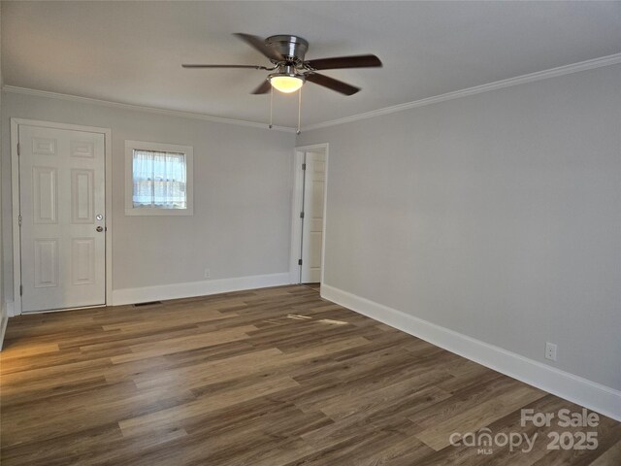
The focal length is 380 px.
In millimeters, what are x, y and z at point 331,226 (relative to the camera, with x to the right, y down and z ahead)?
(288, -87, 5320)

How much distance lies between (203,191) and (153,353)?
2.48 meters

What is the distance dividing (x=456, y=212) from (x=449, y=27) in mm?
1819

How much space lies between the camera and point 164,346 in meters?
3.60

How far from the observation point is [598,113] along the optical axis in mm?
2689

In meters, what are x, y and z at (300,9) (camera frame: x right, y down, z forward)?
(-0.06, -1.22, 2.11)

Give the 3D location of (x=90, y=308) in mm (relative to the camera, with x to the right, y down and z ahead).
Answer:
(-2639, 903, 4621)

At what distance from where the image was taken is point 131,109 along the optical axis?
468cm

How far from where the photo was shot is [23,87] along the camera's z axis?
3986 millimetres

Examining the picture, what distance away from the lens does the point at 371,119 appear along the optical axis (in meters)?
4.63

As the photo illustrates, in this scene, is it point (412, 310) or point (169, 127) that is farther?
point (169, 127)

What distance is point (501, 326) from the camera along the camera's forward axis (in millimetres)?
3312

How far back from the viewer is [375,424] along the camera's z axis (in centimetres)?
247

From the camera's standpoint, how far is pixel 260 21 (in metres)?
2.27

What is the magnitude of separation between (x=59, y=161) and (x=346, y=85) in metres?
3.51

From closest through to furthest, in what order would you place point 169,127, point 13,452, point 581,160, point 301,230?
point 13,452
point 581,160
point 169,127
point 301,230

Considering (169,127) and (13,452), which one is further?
(169,127)

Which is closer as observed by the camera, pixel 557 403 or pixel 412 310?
pixel 557 403

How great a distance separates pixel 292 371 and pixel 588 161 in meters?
2.73

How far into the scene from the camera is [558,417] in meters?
2.62

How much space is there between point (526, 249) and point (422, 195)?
3.91 feet

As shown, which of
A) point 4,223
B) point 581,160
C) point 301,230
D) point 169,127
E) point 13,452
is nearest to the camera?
point 13,452

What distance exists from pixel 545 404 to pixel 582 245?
1.18 m
